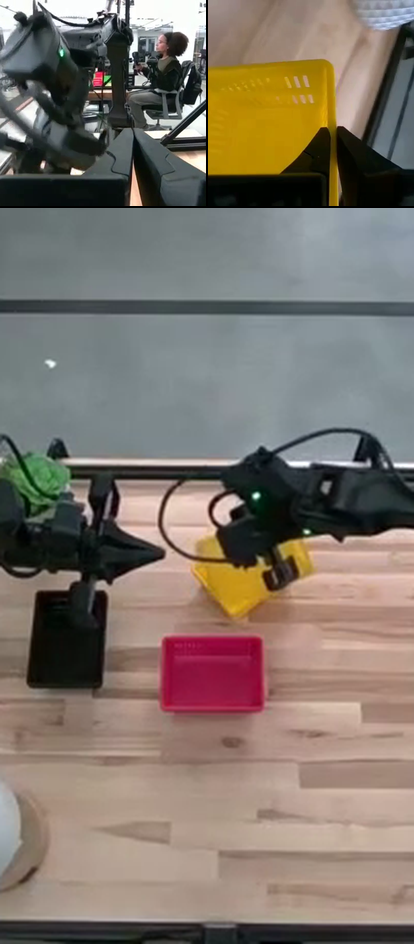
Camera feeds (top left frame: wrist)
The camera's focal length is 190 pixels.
depth of the spot at (1, 123) (metres): 3.14
camera-nearest of the spot at (195, 136) and the spot at (3, 17): spot at (195, 136)
the spot at (95, 95) distance from viewpoint (metres): 1.58
measured depth of the spot at (183, 158) (metres): 0.63
depth order the spot at (122, 146) vs the spot at (191, 27) - farther: spot at (191, 27)
